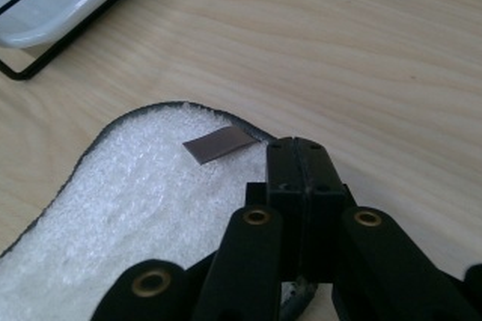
Between the mat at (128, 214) and the small brown tag at (217, 143), what's the distance? Reply in plain English.
=> Best guess: 4.3 centimeters.
For this image, determine the depth of the small brown tag. Reply in plain English.
=> Maybe 12.1 centimeters.
